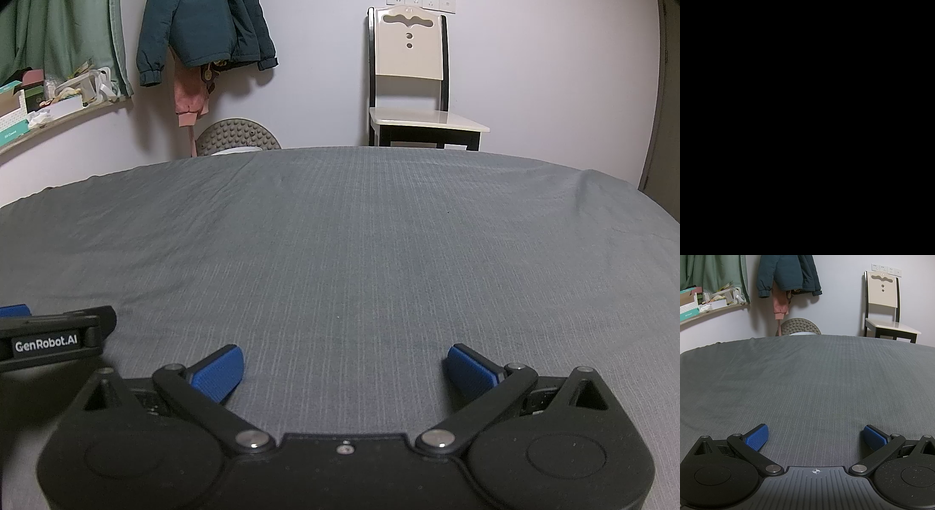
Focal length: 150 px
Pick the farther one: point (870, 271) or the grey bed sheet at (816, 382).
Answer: Point (870, 271).
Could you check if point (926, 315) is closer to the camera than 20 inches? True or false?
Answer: False.
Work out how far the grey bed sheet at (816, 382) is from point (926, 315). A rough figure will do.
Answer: 73 inches.
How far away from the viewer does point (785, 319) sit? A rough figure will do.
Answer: 59 inches.
